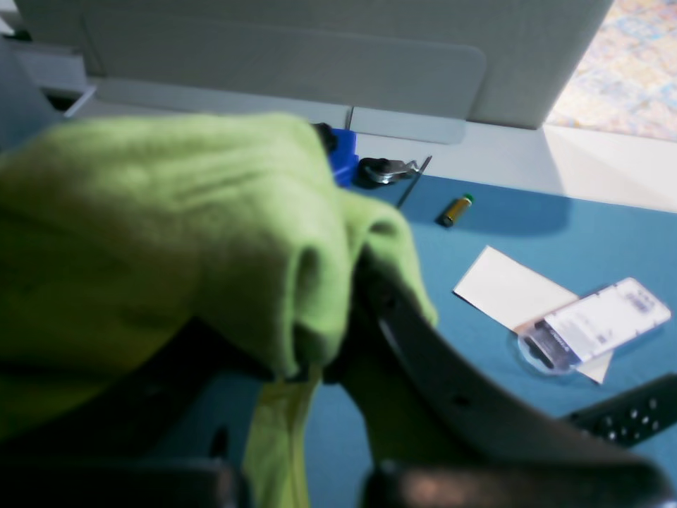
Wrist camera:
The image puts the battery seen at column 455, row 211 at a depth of 15.9 inches.
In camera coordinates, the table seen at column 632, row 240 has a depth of 15.2 inches.
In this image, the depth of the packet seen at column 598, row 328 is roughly 12.9 inches.
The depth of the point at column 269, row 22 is 17.6 inches.
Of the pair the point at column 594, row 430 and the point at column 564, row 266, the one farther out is the point at column 564, row 266.
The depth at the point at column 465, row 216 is 16.0 inches.
